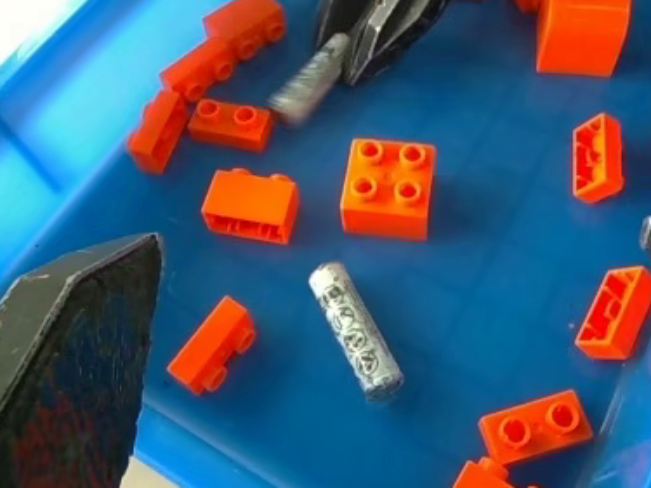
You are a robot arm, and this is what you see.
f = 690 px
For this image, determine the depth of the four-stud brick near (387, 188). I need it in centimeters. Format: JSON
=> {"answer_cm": 23.4}
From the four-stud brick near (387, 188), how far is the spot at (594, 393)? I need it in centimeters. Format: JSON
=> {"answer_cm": 9.3}
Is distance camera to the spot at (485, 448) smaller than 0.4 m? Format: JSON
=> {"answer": true}
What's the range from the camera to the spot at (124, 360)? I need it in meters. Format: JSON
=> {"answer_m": 0.085}
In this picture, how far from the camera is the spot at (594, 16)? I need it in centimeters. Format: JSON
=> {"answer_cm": 24.4}
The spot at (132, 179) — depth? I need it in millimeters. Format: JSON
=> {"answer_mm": 264}
